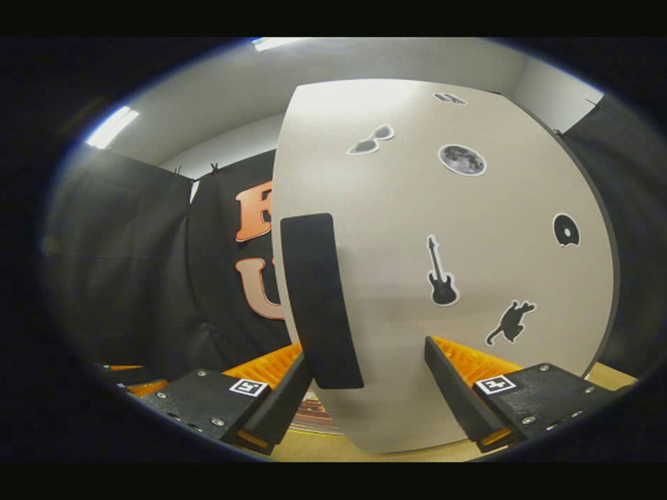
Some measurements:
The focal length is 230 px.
What's farther from the viewpoint: the spot at (x=466, y=353) or the spot at (x=499, y=353)? -> the spot at (x=499, y=353)
Estimate the camera's range to the spot at (x=375, y=406). -> 13.7 centimeters
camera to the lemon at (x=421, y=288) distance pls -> no lemon visible
Find the cabinet door. Give the pixel, then the depth in centimeters. -> (x=410, y=278), 14.8 centimeters
